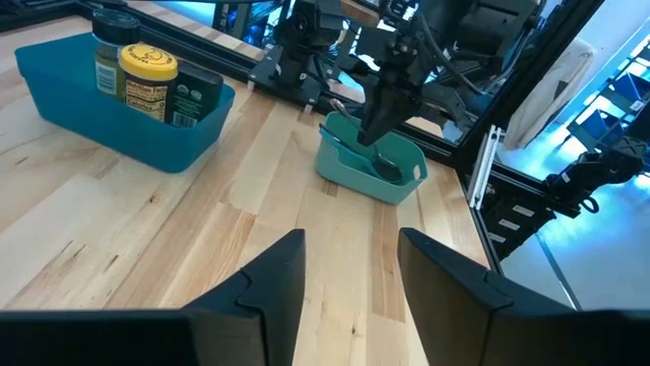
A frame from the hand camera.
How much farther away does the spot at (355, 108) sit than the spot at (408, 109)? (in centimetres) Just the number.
20.2
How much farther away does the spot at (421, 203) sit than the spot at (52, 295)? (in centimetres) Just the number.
27.5
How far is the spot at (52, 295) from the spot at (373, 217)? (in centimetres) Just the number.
33.2
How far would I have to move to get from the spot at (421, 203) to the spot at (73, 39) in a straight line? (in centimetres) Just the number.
49.2
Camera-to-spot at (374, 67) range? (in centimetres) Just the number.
43.8
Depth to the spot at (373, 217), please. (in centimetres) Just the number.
43.9
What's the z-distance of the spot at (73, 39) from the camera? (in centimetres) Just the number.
36.3
